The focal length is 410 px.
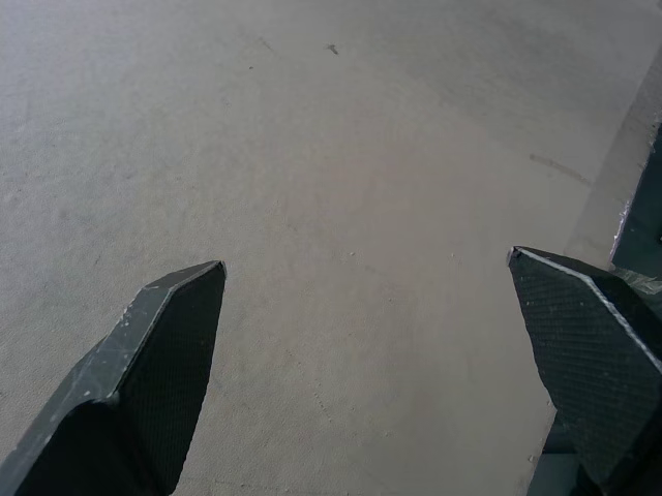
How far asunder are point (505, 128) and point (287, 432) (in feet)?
0.620

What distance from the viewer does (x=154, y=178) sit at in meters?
0.146

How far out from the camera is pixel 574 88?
263 millimetres

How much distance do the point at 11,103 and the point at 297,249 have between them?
118 millimetres

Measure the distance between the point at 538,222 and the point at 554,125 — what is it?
0.086m

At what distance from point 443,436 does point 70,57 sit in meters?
0.201

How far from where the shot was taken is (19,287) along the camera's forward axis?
0.375ft

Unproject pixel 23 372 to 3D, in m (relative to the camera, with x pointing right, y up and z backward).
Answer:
(-0.079, -0.032, -0.103)

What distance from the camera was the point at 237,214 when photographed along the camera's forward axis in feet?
0.478

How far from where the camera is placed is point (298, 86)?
7.62 inches

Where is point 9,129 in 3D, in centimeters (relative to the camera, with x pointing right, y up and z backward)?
(-11.3, 4.2, -14.2)

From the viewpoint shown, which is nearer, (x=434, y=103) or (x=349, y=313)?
(x=349, y=313)

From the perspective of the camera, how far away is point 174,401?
0.070m

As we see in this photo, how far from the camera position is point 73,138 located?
0.146m

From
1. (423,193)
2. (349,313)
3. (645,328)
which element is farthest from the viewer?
(423,193)

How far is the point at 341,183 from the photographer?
16.6 cm

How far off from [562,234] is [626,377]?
137 millimetres

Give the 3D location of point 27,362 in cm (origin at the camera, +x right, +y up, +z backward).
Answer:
(-7.9, -3.0, -10.5)

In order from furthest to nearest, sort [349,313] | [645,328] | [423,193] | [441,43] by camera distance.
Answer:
[441,43]
[423,193]
[349,313]
[645,328]

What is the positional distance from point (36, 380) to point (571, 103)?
0.973 feet

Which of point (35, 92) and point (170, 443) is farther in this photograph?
point (35, 92)

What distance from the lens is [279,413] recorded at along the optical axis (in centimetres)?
11.4

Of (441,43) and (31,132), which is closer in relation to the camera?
(31,132)
